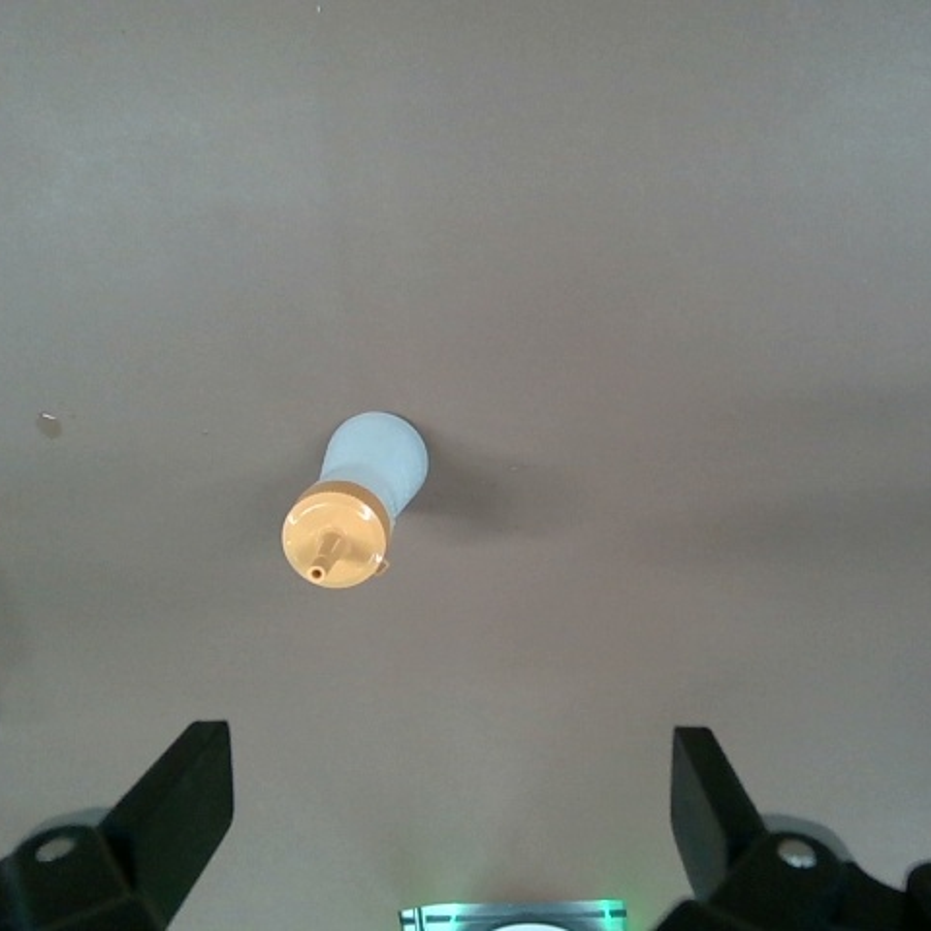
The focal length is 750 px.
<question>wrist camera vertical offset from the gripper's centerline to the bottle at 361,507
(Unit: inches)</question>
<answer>0.7 in up</answer>
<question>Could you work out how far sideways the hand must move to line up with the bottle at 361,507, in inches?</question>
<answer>2.3 in left</answer>
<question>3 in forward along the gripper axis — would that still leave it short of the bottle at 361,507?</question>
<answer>yes</answer>
